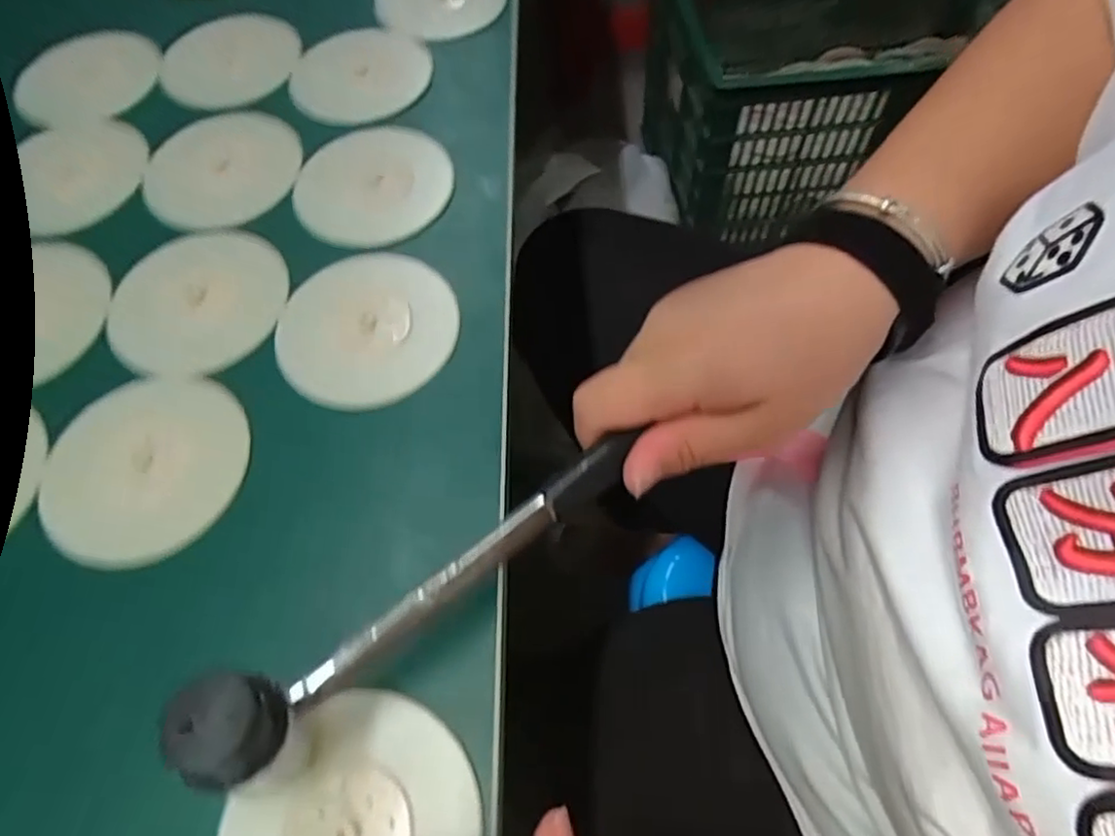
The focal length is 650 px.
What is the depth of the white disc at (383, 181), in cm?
36.1
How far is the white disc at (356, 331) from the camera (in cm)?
31.4
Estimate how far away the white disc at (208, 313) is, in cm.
32.3
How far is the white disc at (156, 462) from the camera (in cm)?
28.4
